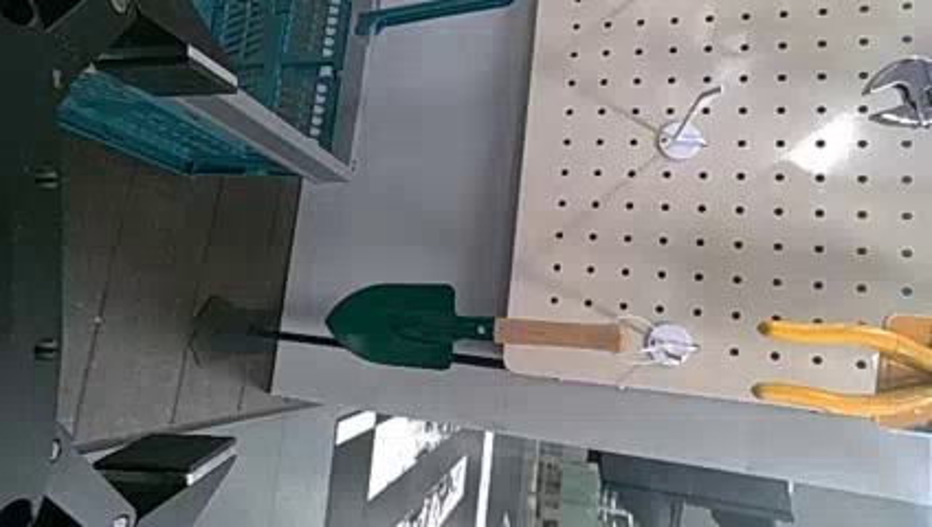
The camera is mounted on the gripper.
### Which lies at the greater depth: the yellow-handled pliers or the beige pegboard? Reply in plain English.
That's the beige pegboard.

